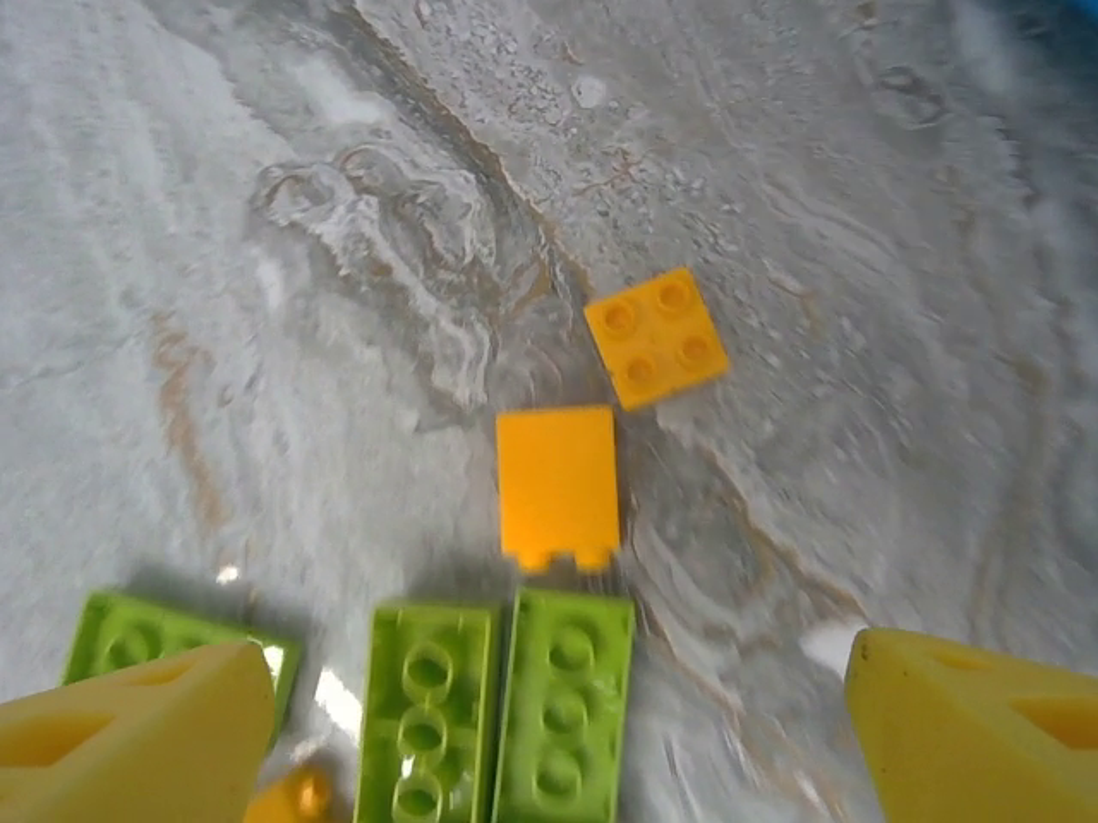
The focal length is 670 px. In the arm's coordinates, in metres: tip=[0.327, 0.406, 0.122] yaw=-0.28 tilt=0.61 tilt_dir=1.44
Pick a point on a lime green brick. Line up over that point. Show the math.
Lime green brick: pixel (558, 767)
Where the gripper would land: (593, 597)
Gap right in the image ≈ -0.010 m
Gap up in the image ≈ -0.044 m
Image right, in the arm's axes = (cos(yaw), sin(yaw)) = (cos(-0.28), sin(-0.28)) = (0.961, -0.276)
Image up, in the arm's axes = (-sin(yaw), cos(yaw)) = (0.276, 0.961)
Move = gap right × image right + gap up × image up = -0.010 × (0.961, -0.276) + (-0.044) × (0.276, 0.961) = (-0.022, -0.040) m
Goal = tip + move = (0.327, 0.406) + (-0.022, -0.040) = (0.305, 0.366) m
Length of the move = √((-0.022)² + (-0.040)²) = 0.046 m
Lined up already (within 0.02 m)? 0.046 ≥ 0.02, so no
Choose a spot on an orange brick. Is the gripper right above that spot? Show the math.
Orange brick: pixel (654, 333)
Where the gripper would land: (593, 597)
Gap right in the image ≈ 0.020 m
Gap up in the image ≈ 0.070 m
Image right, in the arm's axes = (cos(yaw), sin(yaw)) = (cos(-0.28), sin(-0.28)) = (0.961, -0.276)
Image up, in the arm's axes = (-sin(yaw), cos(yaw)) = (0.276, 0.961)
Move = gap right × image right + gap up × image up = 0.020 × (0.961, -0.276) + 0.070 × (0.276, 0.961) = (0.039, 0.062) m
Goal = tip + move = (0.327, 0.406) + (0.039, 0.062) = (0.366, 0.468) m
Length of the move = √(0.039² + 0.062²) = 0.073 m
Lined up (within 0.02 m)? 0.073 ≥ 0.02, so no
